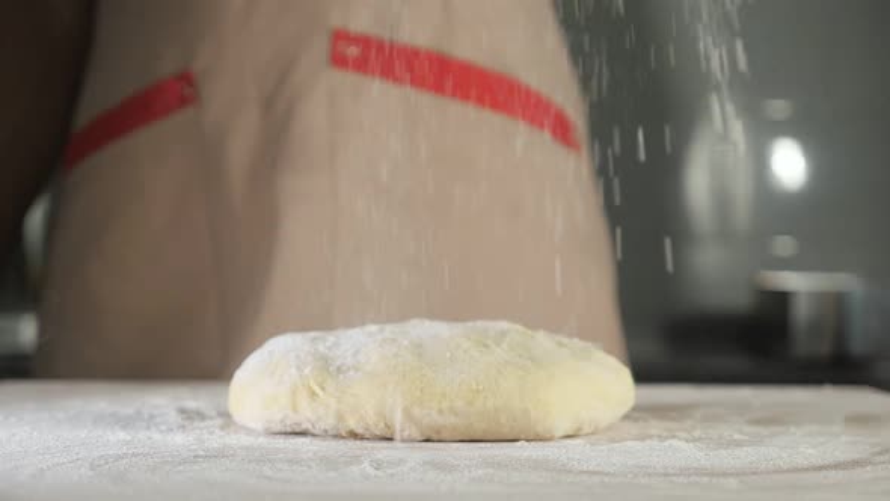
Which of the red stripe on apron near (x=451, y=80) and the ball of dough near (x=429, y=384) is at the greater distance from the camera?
Looks like the red stripe on apron.
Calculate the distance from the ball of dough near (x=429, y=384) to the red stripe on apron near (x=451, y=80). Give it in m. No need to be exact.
My estimate is 0.38 m.
